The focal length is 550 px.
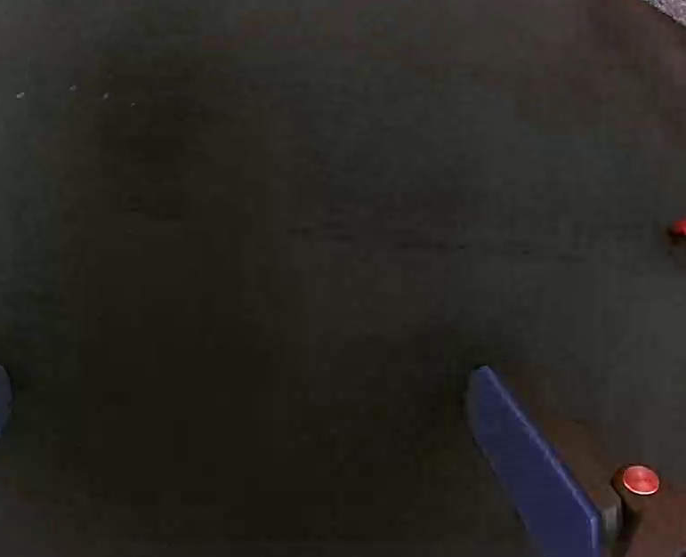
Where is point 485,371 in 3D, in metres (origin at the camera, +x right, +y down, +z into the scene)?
(0.030, 0.020, 0.112)

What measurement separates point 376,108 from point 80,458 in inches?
4.54

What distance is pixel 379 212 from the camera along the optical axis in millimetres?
136

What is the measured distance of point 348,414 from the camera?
0.403 ft

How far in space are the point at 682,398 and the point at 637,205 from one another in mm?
63

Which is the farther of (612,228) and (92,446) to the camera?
(612,228)

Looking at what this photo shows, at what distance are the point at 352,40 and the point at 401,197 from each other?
0.051 metres

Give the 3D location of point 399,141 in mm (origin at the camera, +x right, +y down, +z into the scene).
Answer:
(16, -36, 143)

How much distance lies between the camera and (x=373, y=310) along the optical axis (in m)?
0.130

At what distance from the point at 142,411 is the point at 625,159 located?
162mm

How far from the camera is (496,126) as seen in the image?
0.153 m

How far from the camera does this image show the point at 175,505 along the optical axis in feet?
0.358

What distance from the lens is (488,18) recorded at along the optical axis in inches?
6.61

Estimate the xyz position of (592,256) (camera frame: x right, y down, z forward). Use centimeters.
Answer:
(7.3, -0.4, 14.9)

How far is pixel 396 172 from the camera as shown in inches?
5.52

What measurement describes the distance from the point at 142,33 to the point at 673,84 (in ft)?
0.668

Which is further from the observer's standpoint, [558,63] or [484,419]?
[558,63]

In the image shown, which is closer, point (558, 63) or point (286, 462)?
point (286, 462)

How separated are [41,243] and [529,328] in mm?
123

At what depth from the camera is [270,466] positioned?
116 millimetres

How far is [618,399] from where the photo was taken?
0.142 meters
